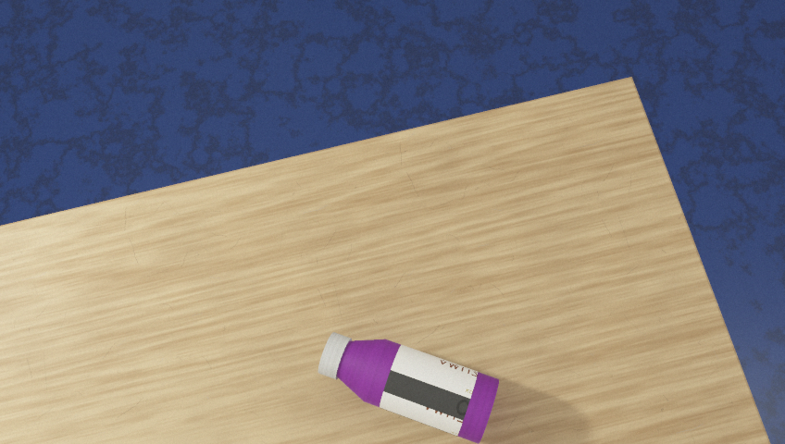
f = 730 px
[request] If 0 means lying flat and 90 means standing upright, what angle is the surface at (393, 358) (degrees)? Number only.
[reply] 27
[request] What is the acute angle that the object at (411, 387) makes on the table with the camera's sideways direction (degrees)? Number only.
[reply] 20
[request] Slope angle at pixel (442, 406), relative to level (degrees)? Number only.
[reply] 23
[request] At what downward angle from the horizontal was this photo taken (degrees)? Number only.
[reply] 73
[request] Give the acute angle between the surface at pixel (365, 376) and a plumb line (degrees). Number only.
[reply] 61
